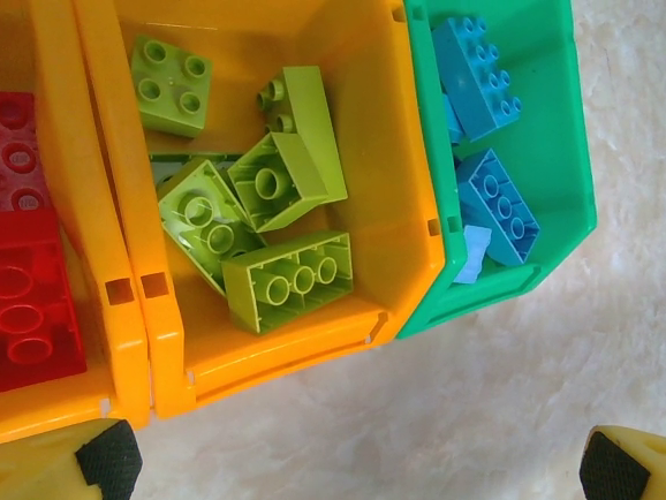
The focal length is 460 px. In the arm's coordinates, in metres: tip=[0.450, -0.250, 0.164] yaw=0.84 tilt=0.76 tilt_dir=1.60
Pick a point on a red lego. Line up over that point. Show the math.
Red lego: at (20, 187)
Where the gripper would land: (211, 375)
Gap right in the picture ≈ -0.063 m
Gap up in the picture ≈ 0.069 m
Picture right, in the arm's axes = (cos(yaw), sin(yaw)) = (cos(0.84), sin(0.84)) = (0.667, 0.745)
Picture up, in the arm's axes = (-sin(yaw), cos(yaw)) = (-0.745, 0.667)
Move = gap right * picture right + gap up * picture up = -0.063 * (0.667, 0.745) + 0.069 * (-0.745, 0.667) = (-0.093, -0.001) m
New position = tip + move = (0.450, -0.250) + (-0.093, -0.001) = (0.357, -0.251) m
Distance to move = sqrt((-0.093)^2 + (-0.001)^2) = 0.093 m
Lined up before the move (within 0.02 m)? 0.093 >= 0.02, so no
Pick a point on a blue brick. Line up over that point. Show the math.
Blue brick: at (478, 236)
Where the gripper would land: (211, 375)
Gap right in the picture ≈ 0.135 m
Gap up in the picture ≈ 0.063 m
Picture right, in the arm's axes = (cos(yaw), sin(yaw)) = (cos(0.84), sin(0.84)) = (0.667, 0.745)
Picture up, in the arm's axes = (-sin(yaw), cos(yaw)) = (-0.745, 0.667)
Move = gap right * picture right + gap up * picture up = 0.135 * (0.667, 0.745) + 0.063 * (-0.745, 0.667) = (0.043, 0.143) m
New position = tip + move = (0.450, -0.250) + (0.043, 0.143) = (0.493, -0.107) m
Distance to move = sqrt(0.043^2 + 0.143^2) = 0.149 m
Lined up before the move (within 0.02 m)? 0.149 >= 0.02, so no
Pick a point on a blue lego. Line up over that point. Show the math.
Blue lego: at (491, 201)
Where the gripper would land: (211, 375)
Gap right in the picture ≈ 0.157 m
Gap up in the picture ≈ 0.087 m
Picture right, in the arm's axes = (cos(yaw), sin(yaw)) = (cos(0.84), sin(0.84)) = (0.667, 0.745)
Picture up, in the arm's axes = (-sin(yaw), cos(yaw)) = (-0.745, 0.667)
Move = gap right * picture right + gap up * picture up = 0.157 * (0.667, 0.745) + 0.087 * (-0.745, 0.667) = (0.040, 0.175) m
New position = tip + move = (0.450, -0.250) + (0.040, 0.175) = (0.490, -0.075) m
Distance to move = sqrt(0.040^2 + 0.175^2) = 0.180 m
Lined up before the move (within 0.02 m)? 0.180 >= 0.02, so no
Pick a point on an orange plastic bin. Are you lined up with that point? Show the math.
Orange plastic bin: at (355, 39)
Where the gripper would land: (211, 375)
Gap right in the picture ≈ 0.059 m
Gap up in the picture ≈ 0.148 m
Picture right, in the arm's axes = (cos(yaw), sin(yaw)) = (cos(0.84), sin(0.84)) = (0.667, 0.745)
Picture up, in the arm's axes = (-sin(yaw), cos(yaw)) = (-0.745, 0.667)
Move = gap right * picture right + gap up * picture up = 0.059 * (0.667, 0.745) + 0.148 * (-0.745, 0.667) = (-0.071, 0.143) m
New position = tip + move = (0.450, -0.250) + (-0.071, 0.143) = (0.379, -0.107) m
Distance to move = sqrt((-0.071)^2 + 0.143^2) = 0.160 m
Lined up (within 0.02 m)? 0.160 >= 0.02, so no
